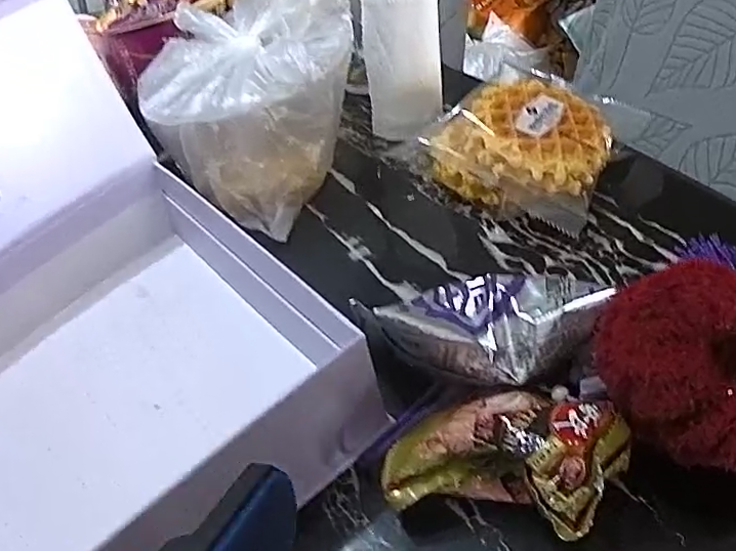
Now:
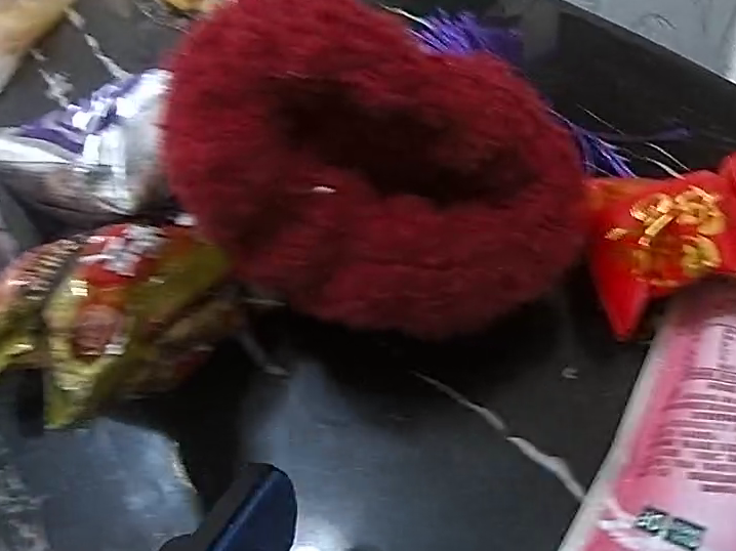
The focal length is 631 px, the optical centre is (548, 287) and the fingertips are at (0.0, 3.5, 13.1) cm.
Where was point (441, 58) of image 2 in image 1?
out of view
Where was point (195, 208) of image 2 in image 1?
[655, 400]
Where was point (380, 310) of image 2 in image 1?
out of view
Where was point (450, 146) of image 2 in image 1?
out of view
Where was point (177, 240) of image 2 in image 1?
[604, 413]
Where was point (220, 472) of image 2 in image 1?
out of view
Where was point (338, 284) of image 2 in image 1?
[729, 446]
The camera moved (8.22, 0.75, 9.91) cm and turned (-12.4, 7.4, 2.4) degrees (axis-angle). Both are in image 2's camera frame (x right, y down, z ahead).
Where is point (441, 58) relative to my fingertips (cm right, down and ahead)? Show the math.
Match in image 1: out of view, so can't triangulate
Estimated depth ~ 12.9 cm
Right of the camera ~ -2.3 cm
Down from the camera ~ -5.0 cm
Offset = (right, down, depth) - fingertips = (-2.3, -5.0, 12.9) - (0.0, 3.5, 13.1) = (-2.3, -8.5, -0.2) cm
Between the fingers? no
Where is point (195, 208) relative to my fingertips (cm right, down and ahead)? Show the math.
Match in image 1: (655, 400)
Lens distortion: too large to triangulate
Estimated depth ~ 11.5 cm
Right of the camera ~ -7.3 cm
Down from the camera ~ -1.6 cm
Offset = (right, down, depth) - fingertips = (-7.3, -1.6, 11.5) - (0.0, 3.5, 13.1) = (-7.3, -5.1, -1.6) cm
Between the fingers? no
